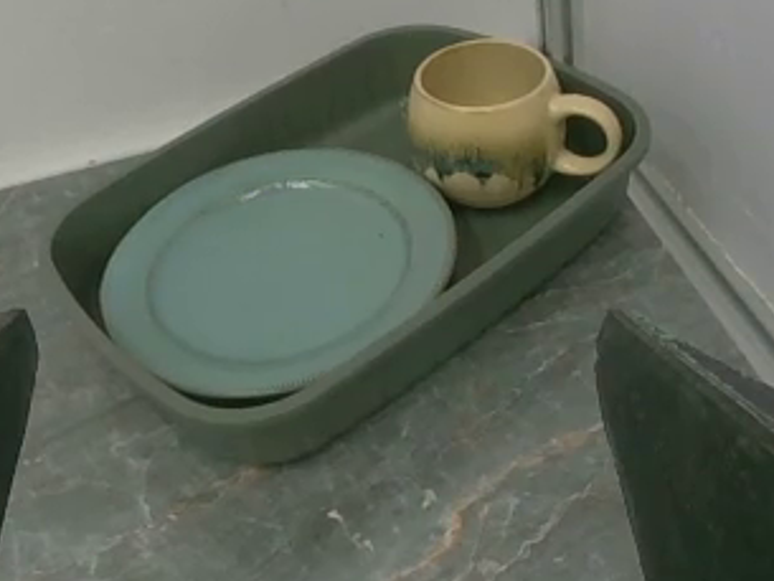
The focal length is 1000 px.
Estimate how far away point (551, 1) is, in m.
0.80
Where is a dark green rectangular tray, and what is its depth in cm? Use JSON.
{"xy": [282, 414], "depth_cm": 47.3}
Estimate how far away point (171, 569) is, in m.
0.48
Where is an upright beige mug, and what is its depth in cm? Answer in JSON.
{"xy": [496, 120], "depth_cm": 59.4}
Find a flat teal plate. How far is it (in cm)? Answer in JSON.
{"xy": [275, 270], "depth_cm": 61.4}
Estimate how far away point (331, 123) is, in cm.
74.1
